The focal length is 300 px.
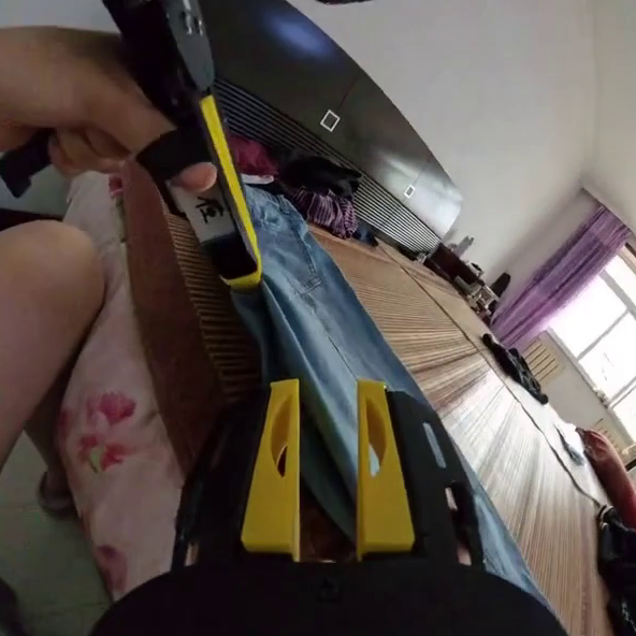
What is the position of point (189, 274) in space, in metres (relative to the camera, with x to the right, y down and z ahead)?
(-0.170, -0.060, 0.385)

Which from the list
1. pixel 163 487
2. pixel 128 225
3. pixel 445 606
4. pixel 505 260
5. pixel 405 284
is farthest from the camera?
pixel 505 260

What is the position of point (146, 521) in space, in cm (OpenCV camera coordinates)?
(-14.1, 16.0, 18.9)

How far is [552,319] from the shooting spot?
12.533ft

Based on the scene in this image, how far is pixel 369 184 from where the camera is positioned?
1.65 meters

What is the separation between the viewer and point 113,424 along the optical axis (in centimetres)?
24.2

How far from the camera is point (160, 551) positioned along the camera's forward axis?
17.3cm

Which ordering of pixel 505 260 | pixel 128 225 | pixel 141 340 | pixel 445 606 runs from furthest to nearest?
pixel 505 260 → pixel 128 225 → pixel 141 340 → pixel 445 606

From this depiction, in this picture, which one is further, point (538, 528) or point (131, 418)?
point (538, 528)

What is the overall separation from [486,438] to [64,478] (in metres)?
0.78

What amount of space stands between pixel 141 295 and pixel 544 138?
364.7cm

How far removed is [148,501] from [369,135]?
1.69 m

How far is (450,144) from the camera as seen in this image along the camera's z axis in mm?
1862

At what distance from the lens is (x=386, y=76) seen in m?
1.29

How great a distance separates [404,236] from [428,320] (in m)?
1.35

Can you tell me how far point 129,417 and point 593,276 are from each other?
17.848 ft

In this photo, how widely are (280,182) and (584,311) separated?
5.07m

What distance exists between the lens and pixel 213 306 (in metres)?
0.37

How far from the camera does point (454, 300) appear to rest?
1870 millimetres

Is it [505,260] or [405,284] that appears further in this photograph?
[505,260]

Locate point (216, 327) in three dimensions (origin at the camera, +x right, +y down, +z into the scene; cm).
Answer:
(-11.9, 0.9, 34.7)

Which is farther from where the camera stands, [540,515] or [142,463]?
[540,515]

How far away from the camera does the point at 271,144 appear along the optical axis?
117.8 cm
